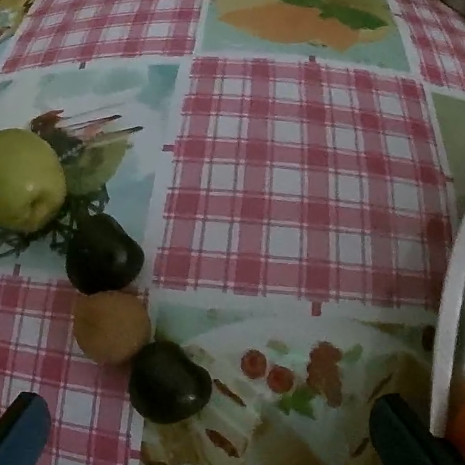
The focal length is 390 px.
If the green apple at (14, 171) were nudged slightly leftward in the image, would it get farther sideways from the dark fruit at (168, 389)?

yes

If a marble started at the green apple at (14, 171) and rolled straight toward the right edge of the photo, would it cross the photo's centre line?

yes

